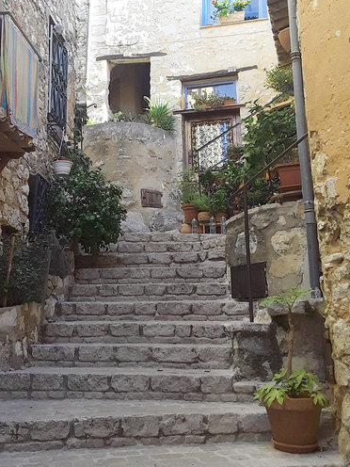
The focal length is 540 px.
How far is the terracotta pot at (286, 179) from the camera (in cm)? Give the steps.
Opposite edges: (288, 162), (288, 192)
Physical size ≈ 28.7 cm
Apparent size = 192 − 162 = 30 px
Distance from the camera = focal length × physical size ÷ apparent size = 540 × 28.7 ÷ 30 = 516.6 cm
